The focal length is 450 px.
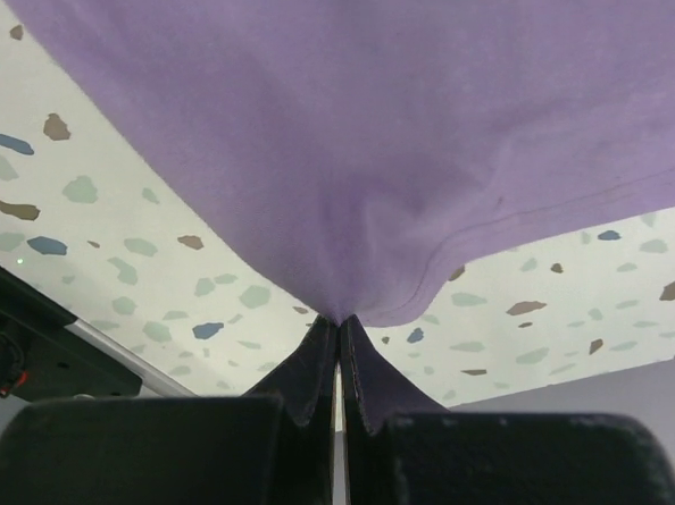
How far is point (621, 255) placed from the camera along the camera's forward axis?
8.53 inches

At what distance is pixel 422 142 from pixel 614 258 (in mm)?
126

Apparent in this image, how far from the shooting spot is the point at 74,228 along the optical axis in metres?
0.192

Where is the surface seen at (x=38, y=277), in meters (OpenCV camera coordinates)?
(-0.143, 0.012, 0.213)

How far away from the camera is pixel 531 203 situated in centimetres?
18.7

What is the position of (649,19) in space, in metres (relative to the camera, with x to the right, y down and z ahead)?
(0.096, -0.071, 0.137)

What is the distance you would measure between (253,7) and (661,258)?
219mm

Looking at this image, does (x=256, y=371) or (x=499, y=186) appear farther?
(x=256, y=371)

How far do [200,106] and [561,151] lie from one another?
0.436ft

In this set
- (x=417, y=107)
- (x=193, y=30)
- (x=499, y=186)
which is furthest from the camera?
(x=499, y=186)

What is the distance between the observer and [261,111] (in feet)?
0.503

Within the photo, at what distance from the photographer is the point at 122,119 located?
0.509 feet

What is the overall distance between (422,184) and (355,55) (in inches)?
2.18

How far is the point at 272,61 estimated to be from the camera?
14.3 cm

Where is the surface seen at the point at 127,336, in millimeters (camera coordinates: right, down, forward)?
(-118, 48, 251)

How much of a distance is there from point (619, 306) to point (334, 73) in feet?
0.685

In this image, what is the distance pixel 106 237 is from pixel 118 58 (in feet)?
0.279

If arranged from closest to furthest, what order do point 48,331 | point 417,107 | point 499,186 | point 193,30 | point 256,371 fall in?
point 193,30, point 417,107, point 499,186, point 48,331, point 256,371

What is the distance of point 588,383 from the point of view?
1.073ft

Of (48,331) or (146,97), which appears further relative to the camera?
(48,331)

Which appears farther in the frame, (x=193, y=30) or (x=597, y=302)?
(x=597, y=302)

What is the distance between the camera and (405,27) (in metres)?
0.137

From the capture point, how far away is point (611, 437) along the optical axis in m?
0.031
